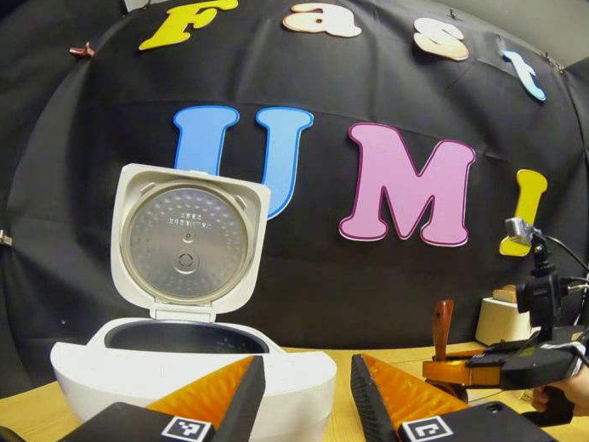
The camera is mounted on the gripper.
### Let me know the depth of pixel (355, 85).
Approx. 595 millimeters.

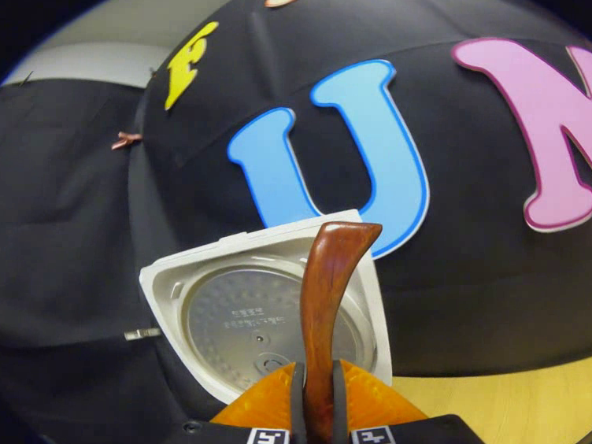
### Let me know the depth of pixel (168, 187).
Approx. 549 millimeters.

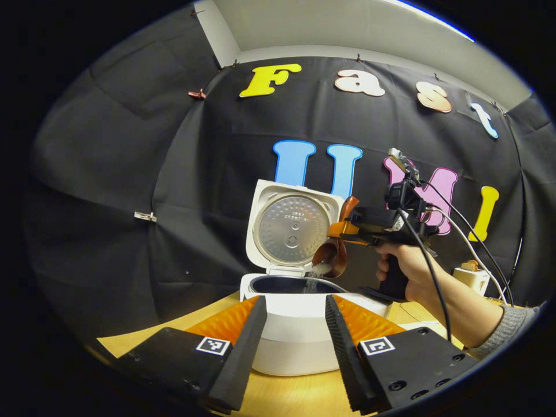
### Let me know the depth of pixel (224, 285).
Approx. 724 millimeters.

